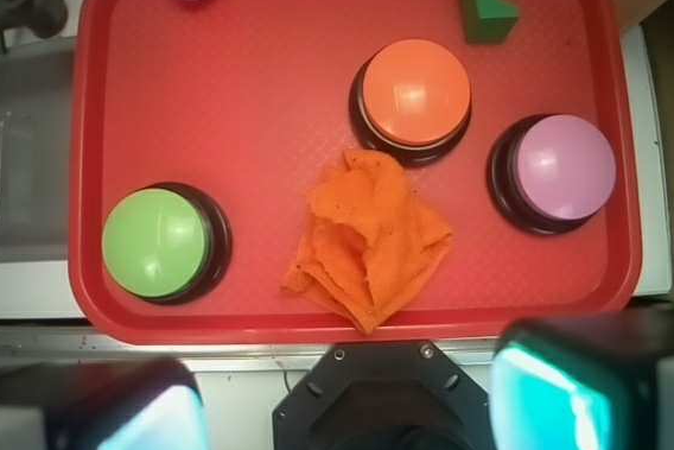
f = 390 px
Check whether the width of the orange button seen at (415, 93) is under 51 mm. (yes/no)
no
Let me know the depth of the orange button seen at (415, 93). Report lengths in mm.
249 mm
